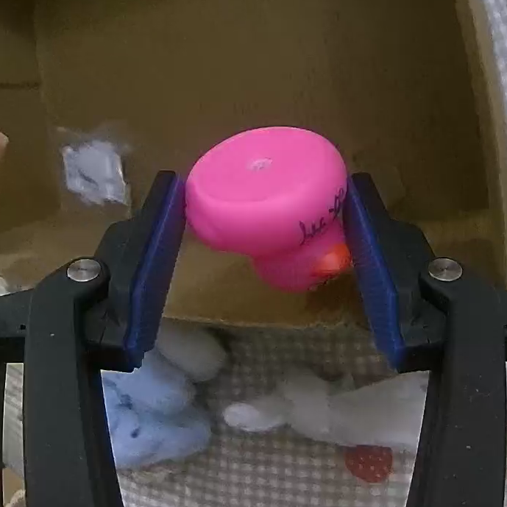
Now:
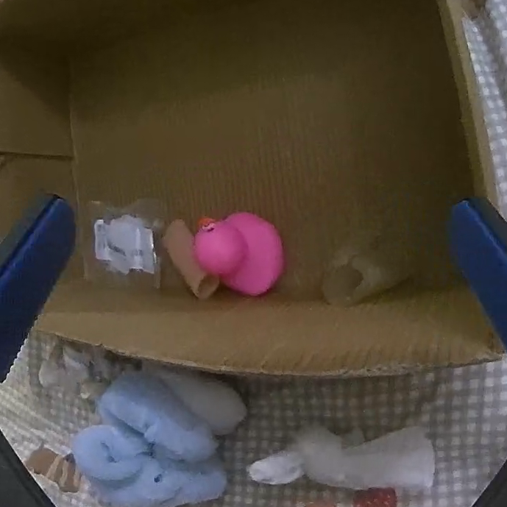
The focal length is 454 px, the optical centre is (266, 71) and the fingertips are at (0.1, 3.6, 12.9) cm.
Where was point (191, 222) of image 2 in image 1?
[162, 144]
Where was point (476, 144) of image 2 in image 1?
[476, 47]
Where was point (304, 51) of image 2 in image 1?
out of view
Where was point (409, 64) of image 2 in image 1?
out of view
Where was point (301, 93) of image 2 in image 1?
out of view
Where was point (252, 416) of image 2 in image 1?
[234, 361]
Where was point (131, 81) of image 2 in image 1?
out of view
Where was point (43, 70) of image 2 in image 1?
out of view
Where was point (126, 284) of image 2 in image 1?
[100, 216]
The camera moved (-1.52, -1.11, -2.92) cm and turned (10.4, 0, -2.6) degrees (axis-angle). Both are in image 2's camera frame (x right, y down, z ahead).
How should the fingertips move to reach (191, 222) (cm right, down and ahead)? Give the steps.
In image 1: (162, 144)
Lens distortion: small
With the camera's turn undone = (162, 144) rotated by (-10.4, 0, 2.6) degrees = (152, 227)
Disparity in x = 152 - 191 = -39 px
Pixels from centre = 152 - 266 = -114 px
Depth = (focal length * move right - pixels from centre * move ahead) / disparity = (454 * (-1.52) - (-114) * (-2.92)) / (-39) = (-690.08 - 332.88) / (-39) = -1022.96 / (-39) = 26.2 cm
Right of the camera ~ -4.5 cm
Down from the camera ~ 9.2 cm
Offset = (right, down, depth) - fingertips = (-4.5, 9.2, 26.2) - (0.1, 3.6, 12.9) = (-4.6, 5.6, 13.3) cm
Between the fingers? no
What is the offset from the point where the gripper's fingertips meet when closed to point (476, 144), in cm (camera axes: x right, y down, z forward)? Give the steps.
In image 1: (476, 47)
Lens distortion: too large to triangulate
Estimated depth ~ 12.4 cm
Right of the camera ~ 6.3 cm
Down from the camera ~ 2.2 cm
Offset = (right, down, depth) - fingertips = (6.3, 2.2, 12.4) - (0.1, 3.6, 12.9) = (6.2, -1.4, -0.5) cm
Between the fingers? no
